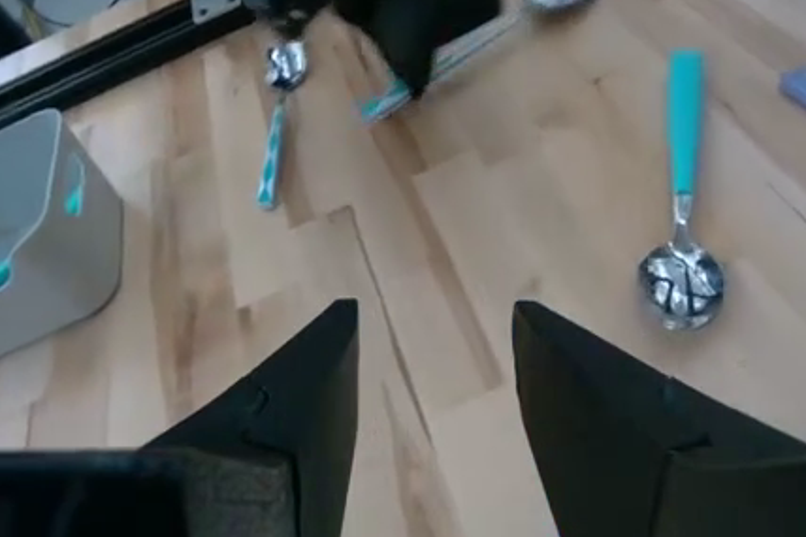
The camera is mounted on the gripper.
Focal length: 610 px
Would a rightward sideways sweep of the gripper, in the camera's view, be the direction that could clip the teal handle @ <688, 59>? Yes
If you slide a card upward over the picture from the bottom, which of the teal handle @ <688, 59> or the spoon @ <680, 270> disappears sooner? The spoon
Which edge of the image, left or right, is the gripper closer to than the spoon @ <680, 270> is? Left
